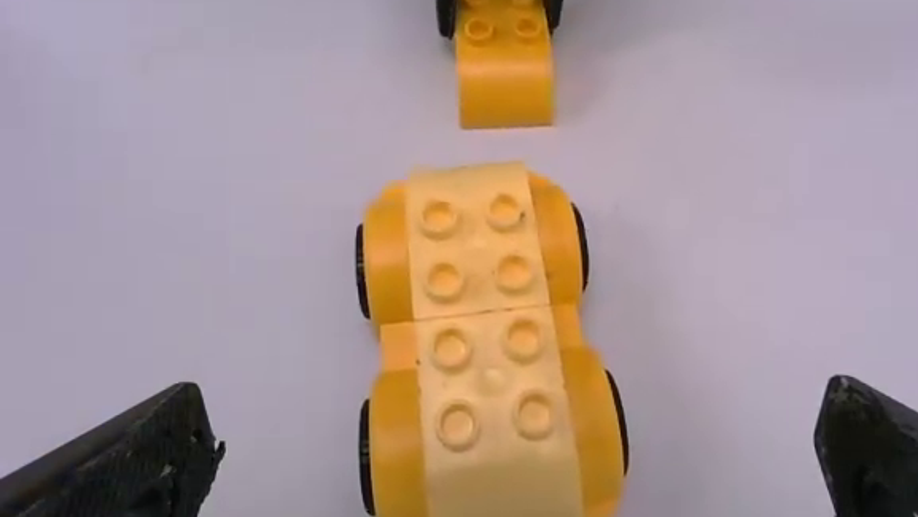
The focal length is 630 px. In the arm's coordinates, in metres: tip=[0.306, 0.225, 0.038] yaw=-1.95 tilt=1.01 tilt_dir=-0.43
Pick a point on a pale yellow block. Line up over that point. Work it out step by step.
Pale yellow block: at (503, 489)
Where the gripper would land: (502, 460)
Offset right in the image ~ 0.000 m
Offset up in the image ~ -0.004 m
Image right, in the arm's axes = (cos(yaw), sin(yaw)) = (cos(-1.95), sin(-1.95)) = (-0.370, -0.929)
Image up, in the arm's axes = (-sin(yaw), cos(yaw)) = (0.929, -0.370)
Move = offset right * image right + offset up * image up = 0.000 * (-0.370, -0.929) + (-0.004) * (0.929, -0.370) = (-0.004, 0.001) m
Target = tip + move = (0.306, 0.225) + (-0.004, 0.001) = (0.302, 0.226) m
Length of the move = sqrt((-0.004)**2 + 0.001**2) = 0.004 m
Lined up to begin with (within 0.02 m)? 0.004 < 0.02, so yes
